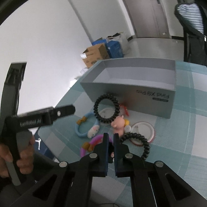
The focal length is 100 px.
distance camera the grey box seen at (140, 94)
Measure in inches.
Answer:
I'd say 5.3 in.
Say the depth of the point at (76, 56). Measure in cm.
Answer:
106.2 cm from the camera.
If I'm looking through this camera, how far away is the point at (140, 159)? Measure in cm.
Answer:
It's roughly 6.7 cm from the lens.
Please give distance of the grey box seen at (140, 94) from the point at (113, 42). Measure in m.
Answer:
About 1.308 m, straight-line.
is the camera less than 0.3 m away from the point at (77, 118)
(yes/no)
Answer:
yes
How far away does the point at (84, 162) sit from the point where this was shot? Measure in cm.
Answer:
The camera is 6.7 cm from the point at (84, 162).
